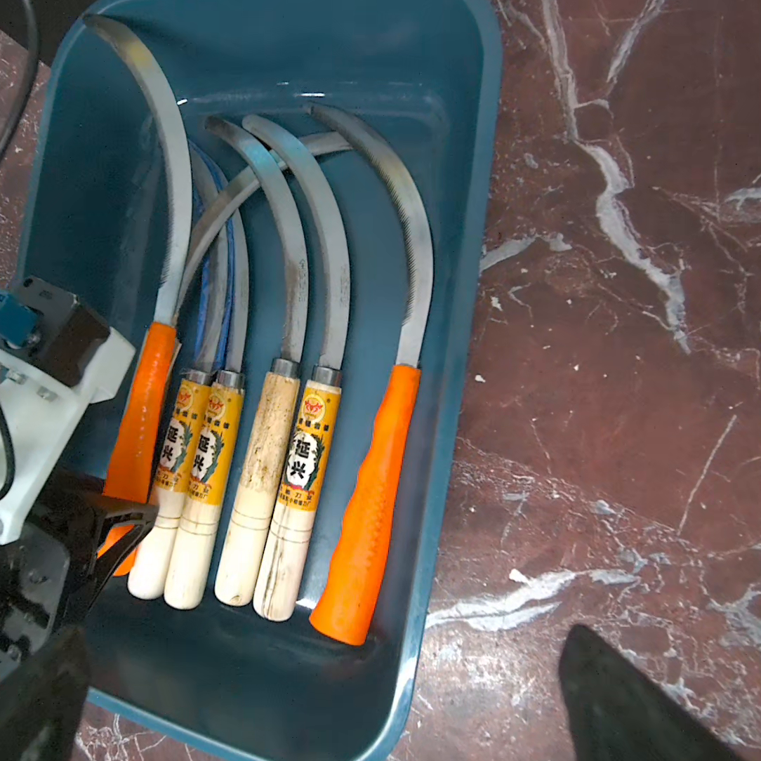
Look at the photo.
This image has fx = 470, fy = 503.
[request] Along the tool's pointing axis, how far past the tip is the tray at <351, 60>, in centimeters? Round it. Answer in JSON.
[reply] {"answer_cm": 26}
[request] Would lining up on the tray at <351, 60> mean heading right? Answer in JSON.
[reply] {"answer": true}
